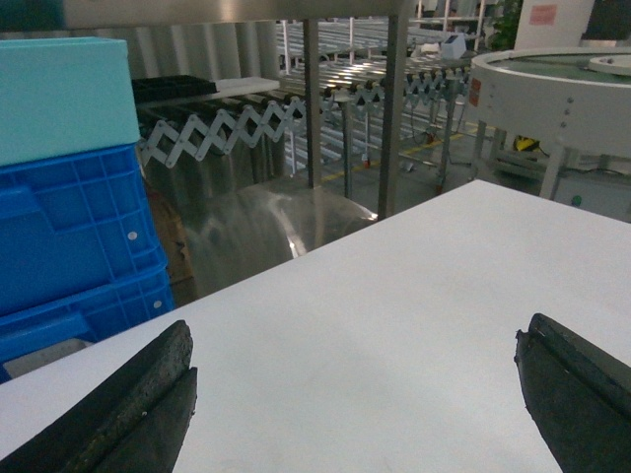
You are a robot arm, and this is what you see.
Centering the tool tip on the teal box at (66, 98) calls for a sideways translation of 25.9 cm left.
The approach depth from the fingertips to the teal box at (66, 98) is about 33.8 cm.
